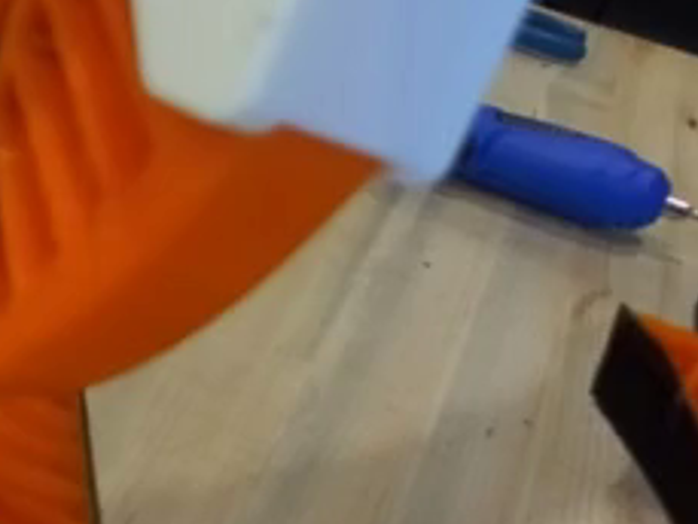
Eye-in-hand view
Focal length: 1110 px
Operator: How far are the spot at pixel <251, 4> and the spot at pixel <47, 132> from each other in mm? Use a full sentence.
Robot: Between the spot at pixel <251, 4> and the spot at pixel <47, 132>, the distance is 37 mm.
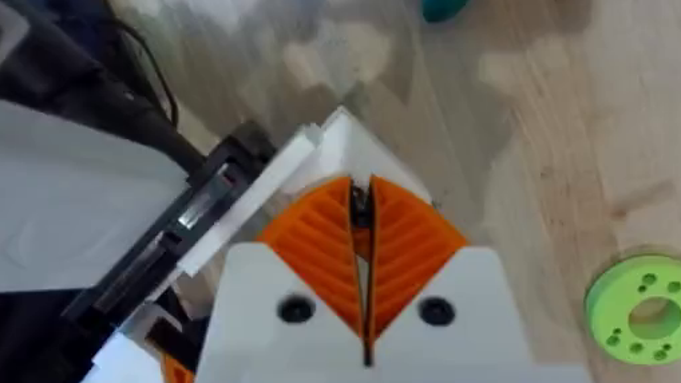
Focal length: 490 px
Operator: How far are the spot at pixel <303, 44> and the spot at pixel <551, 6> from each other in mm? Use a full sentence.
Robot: Between the spot at pixel <303, 44> and the spot at pixel <551, 6>, the distance is 169 mm.
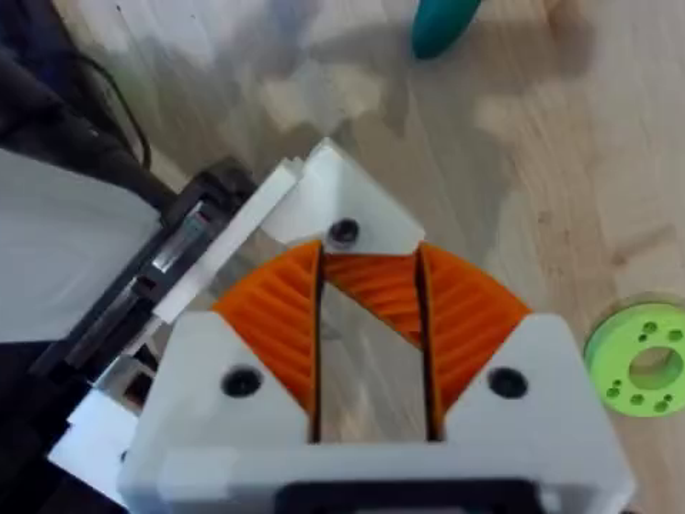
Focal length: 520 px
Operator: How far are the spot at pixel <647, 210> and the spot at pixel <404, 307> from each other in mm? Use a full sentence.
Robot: Between the spot at pixel <647, 210> and the spot at pixel <404, 307>, the distance is 254 mm.
